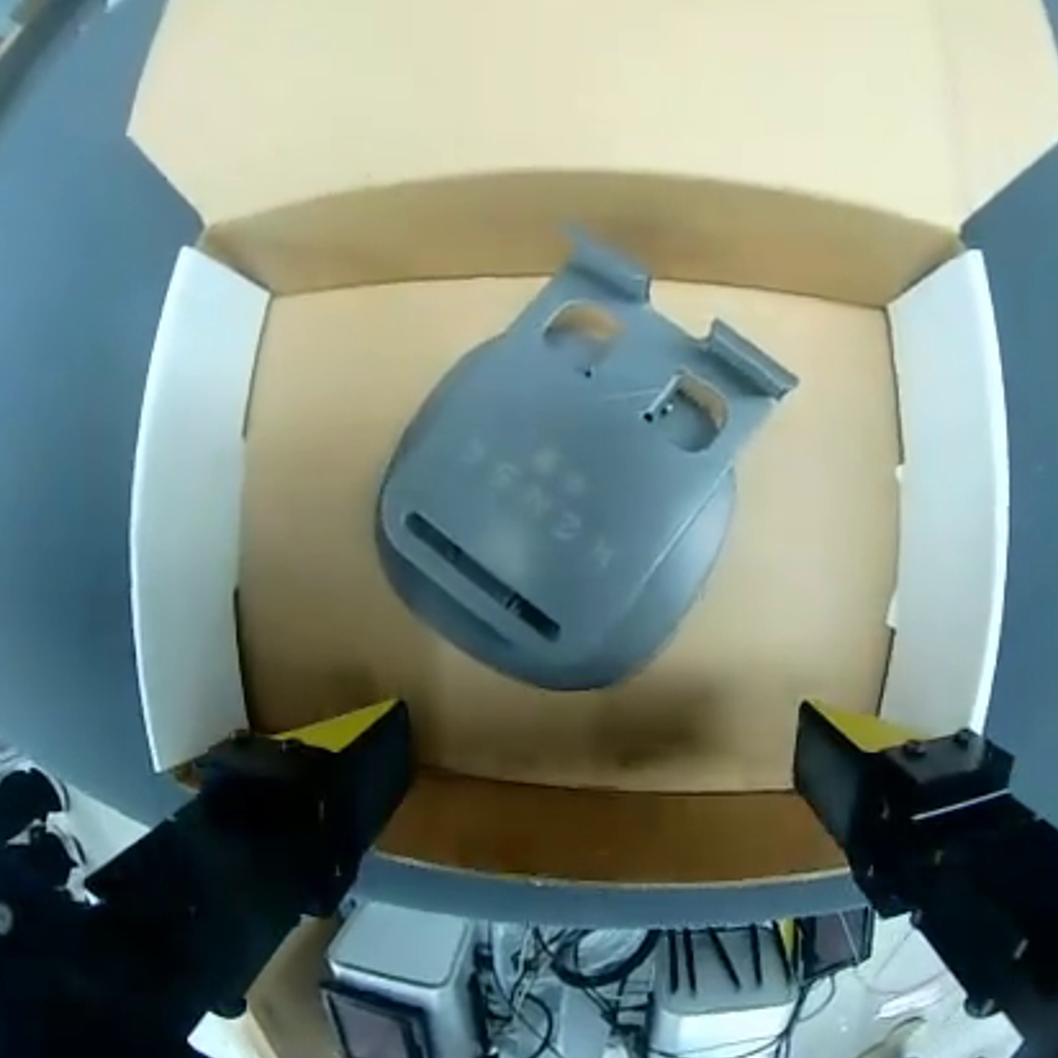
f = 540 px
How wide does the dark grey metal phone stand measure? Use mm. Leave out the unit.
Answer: 80
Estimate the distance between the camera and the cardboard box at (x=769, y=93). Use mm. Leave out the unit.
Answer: 87
